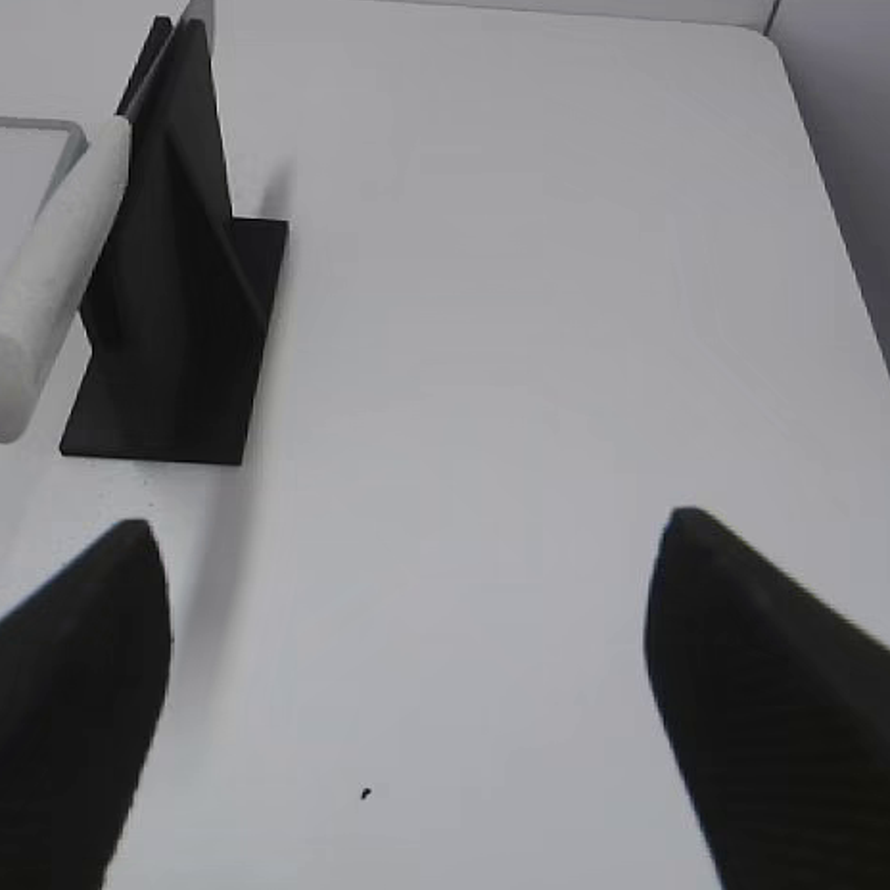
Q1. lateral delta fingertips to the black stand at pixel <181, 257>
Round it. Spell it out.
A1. left nine centimetres

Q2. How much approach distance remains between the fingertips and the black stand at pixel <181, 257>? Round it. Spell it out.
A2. twenty-nine centimetres

